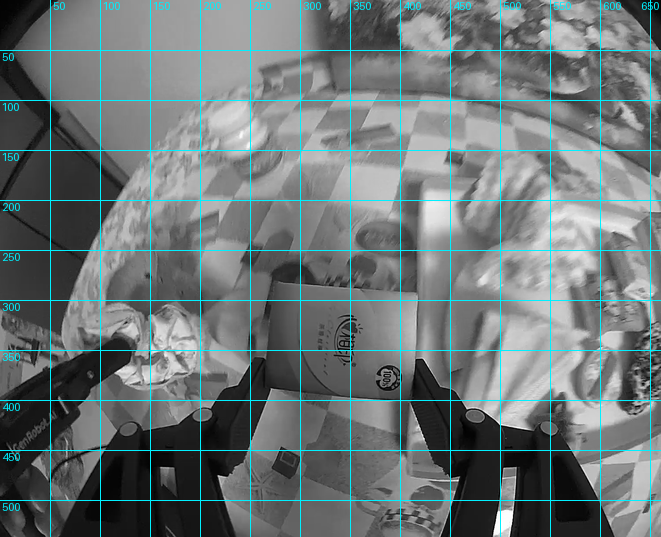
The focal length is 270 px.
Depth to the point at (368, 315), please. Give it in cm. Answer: About 11 cm
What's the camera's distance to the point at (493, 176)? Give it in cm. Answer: About 19 cm
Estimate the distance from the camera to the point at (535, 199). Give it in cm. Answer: About 15 cm
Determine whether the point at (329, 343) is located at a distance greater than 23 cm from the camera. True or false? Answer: False
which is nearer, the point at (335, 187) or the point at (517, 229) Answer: The point at (517, 229)
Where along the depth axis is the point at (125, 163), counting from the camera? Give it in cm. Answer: About 105 cm
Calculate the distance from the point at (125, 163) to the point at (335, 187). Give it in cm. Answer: About 142 cm
